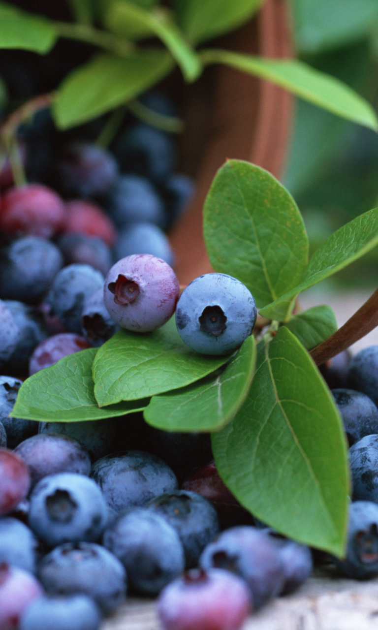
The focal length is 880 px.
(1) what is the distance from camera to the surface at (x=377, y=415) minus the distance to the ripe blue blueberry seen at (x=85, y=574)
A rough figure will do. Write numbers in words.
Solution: Forty-seven millimetres.
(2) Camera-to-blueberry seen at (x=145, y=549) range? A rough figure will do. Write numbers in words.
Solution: One hundred forty-six millimetres.
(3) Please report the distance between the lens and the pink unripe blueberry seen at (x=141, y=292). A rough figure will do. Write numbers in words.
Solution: One hundred seventy-five millimetres.
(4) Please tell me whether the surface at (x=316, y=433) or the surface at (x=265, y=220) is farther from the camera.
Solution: The surface at (x=265, y=220).
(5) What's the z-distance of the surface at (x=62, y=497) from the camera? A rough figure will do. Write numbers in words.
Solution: One hundred fifty millimetres.
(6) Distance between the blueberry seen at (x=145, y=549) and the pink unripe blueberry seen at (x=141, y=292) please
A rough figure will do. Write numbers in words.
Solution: Fifty-two millimetres.
